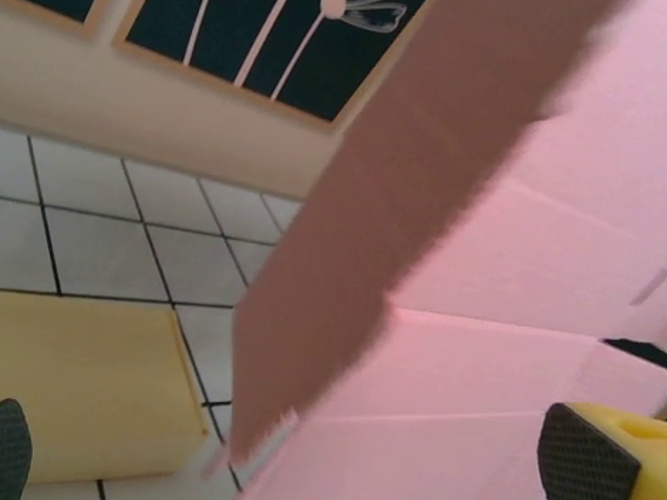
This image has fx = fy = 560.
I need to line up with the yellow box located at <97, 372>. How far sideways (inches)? left by 4 in
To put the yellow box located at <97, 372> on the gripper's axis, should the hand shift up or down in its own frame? down
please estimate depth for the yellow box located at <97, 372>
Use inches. ~14 in
